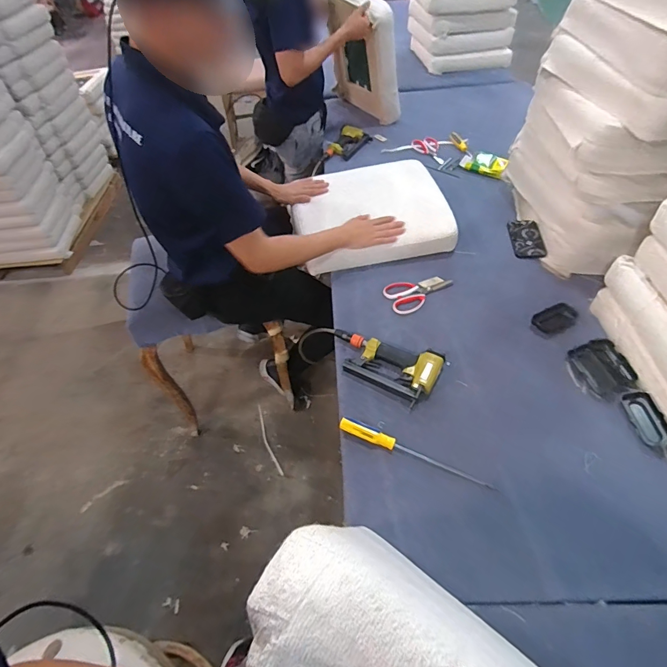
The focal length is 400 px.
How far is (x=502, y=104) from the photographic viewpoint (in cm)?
189.4

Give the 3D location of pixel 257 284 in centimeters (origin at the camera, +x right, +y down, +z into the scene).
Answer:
(-22.2, -14.7, 112.5)

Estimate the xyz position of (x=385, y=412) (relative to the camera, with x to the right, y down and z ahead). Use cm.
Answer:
(11.0, 16.7, 88.8)

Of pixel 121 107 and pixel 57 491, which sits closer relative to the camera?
pixel 121 107

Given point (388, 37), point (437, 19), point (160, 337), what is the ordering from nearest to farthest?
point (160, 337)
point (388, 37)
point (437, 19)

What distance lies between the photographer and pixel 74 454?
1761 mm

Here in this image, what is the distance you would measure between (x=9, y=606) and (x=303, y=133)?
2.17 m

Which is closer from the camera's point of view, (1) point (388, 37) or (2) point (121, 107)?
(2) point (121, 107)

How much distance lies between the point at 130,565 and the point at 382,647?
5.271 ft

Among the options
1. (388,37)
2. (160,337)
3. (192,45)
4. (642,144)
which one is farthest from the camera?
(388,37)

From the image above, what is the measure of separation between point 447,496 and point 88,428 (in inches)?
67.37

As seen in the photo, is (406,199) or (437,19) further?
(437,19)

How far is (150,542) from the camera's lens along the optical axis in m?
1.57

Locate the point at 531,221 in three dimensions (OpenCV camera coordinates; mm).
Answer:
(637, -369, 1288)

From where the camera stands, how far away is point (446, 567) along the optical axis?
736 millimetres

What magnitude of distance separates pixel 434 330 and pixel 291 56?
1.18 meters

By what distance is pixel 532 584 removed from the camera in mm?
717

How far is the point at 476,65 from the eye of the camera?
87.92 inches

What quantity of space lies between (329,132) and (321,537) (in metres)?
1.91

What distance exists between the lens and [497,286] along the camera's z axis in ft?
3.75

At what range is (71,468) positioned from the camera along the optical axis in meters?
1.72

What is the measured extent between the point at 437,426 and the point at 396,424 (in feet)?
0.29

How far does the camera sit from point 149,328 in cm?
120.2
